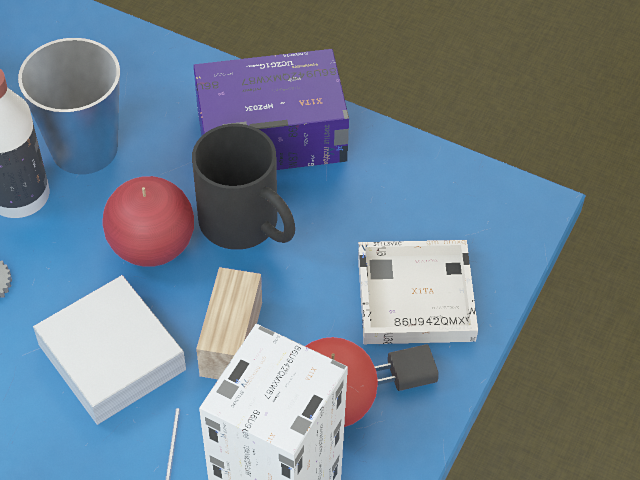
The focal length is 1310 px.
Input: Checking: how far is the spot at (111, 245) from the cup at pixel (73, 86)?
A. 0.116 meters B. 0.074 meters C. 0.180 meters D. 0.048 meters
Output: C. 0.180 meters
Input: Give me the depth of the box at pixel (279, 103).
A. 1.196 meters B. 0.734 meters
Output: A. 1.196 meters
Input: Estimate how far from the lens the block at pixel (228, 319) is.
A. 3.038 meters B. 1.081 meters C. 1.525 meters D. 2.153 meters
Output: B. 1.081 meters
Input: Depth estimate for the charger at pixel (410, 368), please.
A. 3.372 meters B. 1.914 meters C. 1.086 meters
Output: C. 1.086 meters
